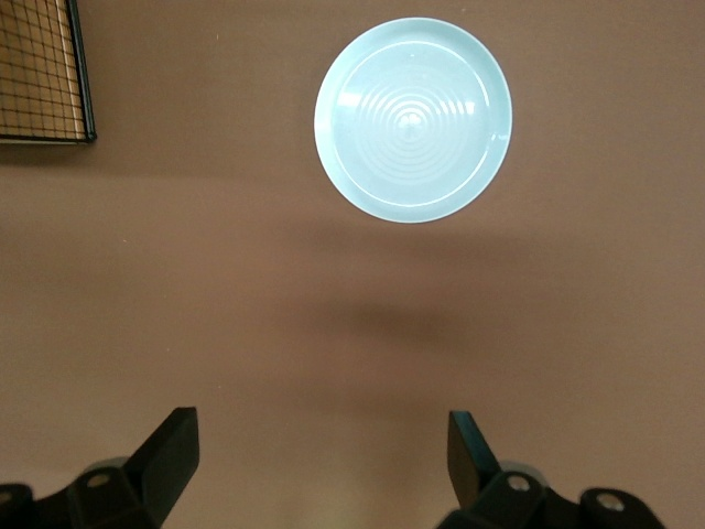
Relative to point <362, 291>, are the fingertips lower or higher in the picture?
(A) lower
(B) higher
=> (A) lower
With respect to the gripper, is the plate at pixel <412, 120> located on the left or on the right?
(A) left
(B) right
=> (B) right
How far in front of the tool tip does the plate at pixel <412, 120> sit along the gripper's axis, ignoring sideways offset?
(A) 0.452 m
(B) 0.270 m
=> (B) 0.270 m
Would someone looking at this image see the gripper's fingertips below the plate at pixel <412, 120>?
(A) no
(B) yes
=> (B) yes
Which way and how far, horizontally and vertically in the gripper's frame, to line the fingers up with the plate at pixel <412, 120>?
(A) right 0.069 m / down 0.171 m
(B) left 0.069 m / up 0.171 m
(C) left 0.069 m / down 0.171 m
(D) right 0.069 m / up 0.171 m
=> (D) right 0.069 m / up 0.171 m
